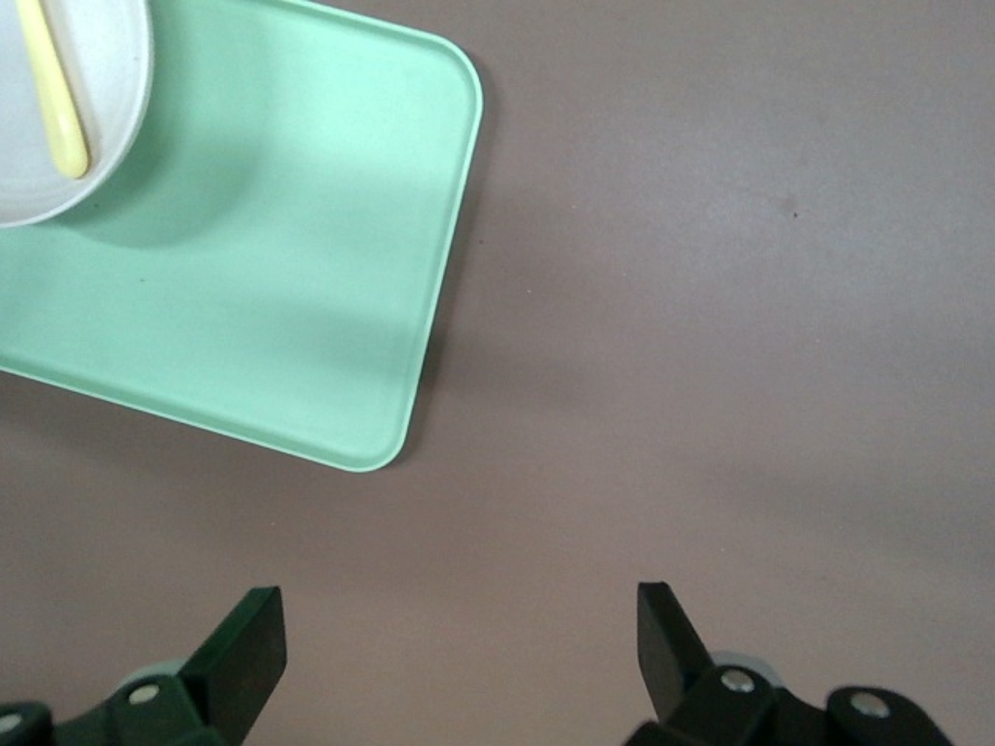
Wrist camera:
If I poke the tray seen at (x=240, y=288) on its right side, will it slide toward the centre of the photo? no
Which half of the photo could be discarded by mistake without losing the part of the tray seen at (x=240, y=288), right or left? right
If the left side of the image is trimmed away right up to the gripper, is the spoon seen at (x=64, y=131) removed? yes
